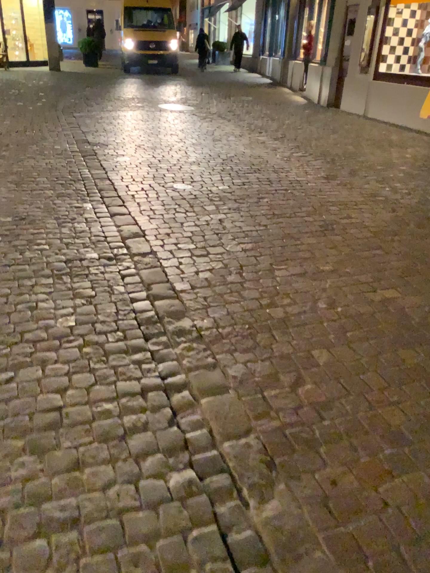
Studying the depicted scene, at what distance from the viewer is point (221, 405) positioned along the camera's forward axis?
1874 mm

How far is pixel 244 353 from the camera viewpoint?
219cm

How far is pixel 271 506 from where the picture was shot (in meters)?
1.48

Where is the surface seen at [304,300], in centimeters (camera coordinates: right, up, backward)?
(50, -11, -264)

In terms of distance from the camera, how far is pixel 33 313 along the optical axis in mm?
2379

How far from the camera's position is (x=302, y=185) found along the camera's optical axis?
478cm

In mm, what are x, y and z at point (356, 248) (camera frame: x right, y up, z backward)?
(1007, 226, -3361)

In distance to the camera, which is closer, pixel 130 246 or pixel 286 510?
pixel 286 510

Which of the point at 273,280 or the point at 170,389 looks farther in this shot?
the point at 273,280

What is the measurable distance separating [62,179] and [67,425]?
3.35 metres

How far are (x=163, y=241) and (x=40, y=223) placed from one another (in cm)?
97

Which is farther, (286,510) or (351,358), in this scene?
(351,358)

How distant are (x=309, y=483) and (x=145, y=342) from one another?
1000 millimetres

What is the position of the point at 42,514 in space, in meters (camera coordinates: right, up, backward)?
(-0.50, -0.68, -1.38)

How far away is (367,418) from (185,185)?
3.22m

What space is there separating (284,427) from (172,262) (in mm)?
1516

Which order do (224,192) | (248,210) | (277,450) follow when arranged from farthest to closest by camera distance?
(224,192) > (248,210) > (277,450)

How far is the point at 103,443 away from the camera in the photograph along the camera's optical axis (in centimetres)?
165

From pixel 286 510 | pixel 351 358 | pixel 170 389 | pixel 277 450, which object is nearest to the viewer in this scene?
pixel 286 510

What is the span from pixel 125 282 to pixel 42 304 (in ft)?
1.60

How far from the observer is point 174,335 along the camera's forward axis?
90.5 inches

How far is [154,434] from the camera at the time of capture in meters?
1.72

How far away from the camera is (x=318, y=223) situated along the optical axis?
3.80 metres
